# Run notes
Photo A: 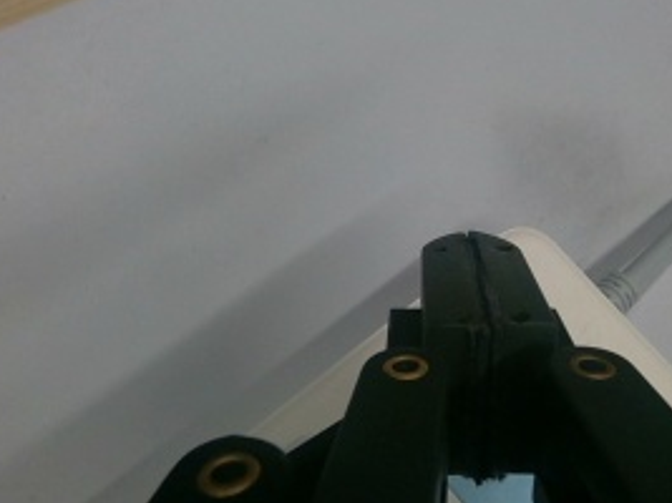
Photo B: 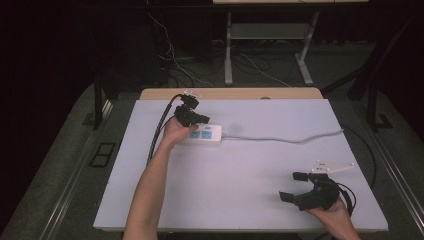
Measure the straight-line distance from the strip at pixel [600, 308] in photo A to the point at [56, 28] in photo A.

about 19.6cm

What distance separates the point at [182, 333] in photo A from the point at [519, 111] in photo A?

about 14.2cm

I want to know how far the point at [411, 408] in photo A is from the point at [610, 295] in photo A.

about 13.7cm

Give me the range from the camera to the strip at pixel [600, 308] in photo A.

about 13.9cm

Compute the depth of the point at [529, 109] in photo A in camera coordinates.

about 20.2cm

